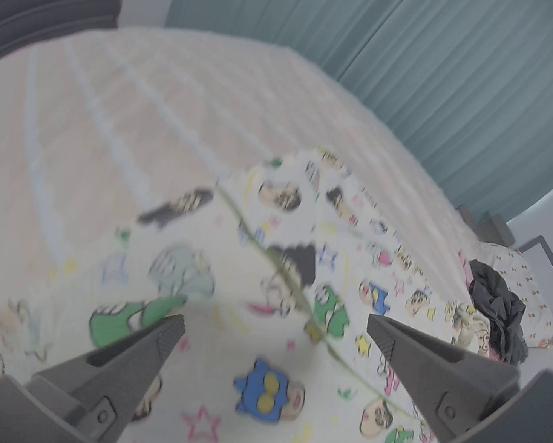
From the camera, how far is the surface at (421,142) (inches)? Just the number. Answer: 40.7
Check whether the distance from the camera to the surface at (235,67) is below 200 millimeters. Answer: no
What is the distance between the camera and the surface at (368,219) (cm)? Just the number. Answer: 27.8
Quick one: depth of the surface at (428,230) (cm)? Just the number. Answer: 41.4
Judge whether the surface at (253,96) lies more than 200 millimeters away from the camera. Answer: yes
